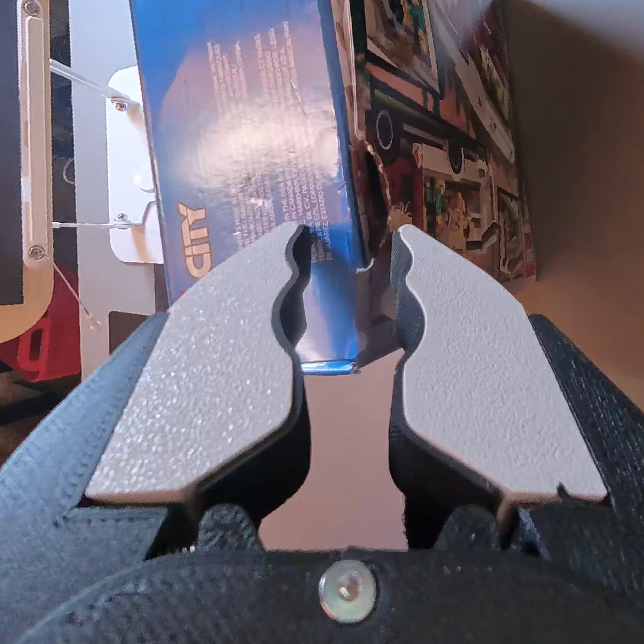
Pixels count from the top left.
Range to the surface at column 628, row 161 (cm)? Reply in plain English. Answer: About 29.3 centimeters from the camera.
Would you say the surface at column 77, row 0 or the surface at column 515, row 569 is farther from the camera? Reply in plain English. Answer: The surface at column 77, row 0 is further away.
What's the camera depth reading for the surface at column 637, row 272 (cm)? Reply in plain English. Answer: That's 30.3 centimeters.
